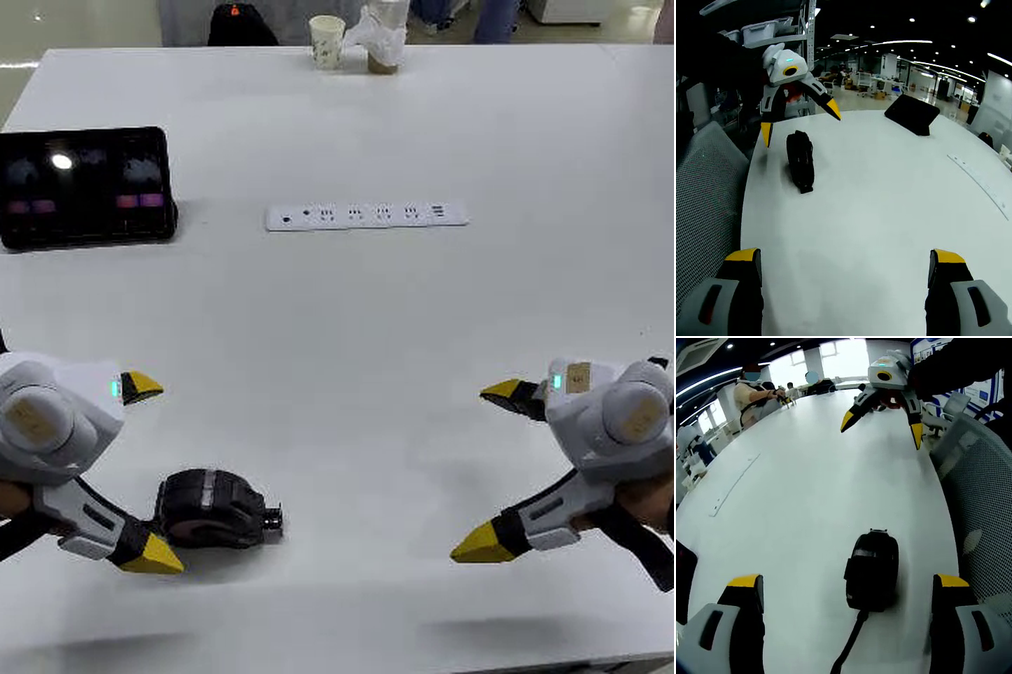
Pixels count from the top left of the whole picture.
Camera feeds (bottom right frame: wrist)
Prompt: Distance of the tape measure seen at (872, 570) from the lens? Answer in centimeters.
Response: About 11.1 centimeters

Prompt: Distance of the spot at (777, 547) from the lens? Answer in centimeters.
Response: About 23.5 centimeters

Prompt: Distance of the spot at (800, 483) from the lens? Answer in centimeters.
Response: About 33.1 centimeters

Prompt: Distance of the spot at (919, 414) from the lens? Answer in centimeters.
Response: About 20.9 centimeters

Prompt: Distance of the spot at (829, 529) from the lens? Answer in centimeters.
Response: About 24.6 centimeters

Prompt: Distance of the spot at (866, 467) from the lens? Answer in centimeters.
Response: About 33.3 centimeters

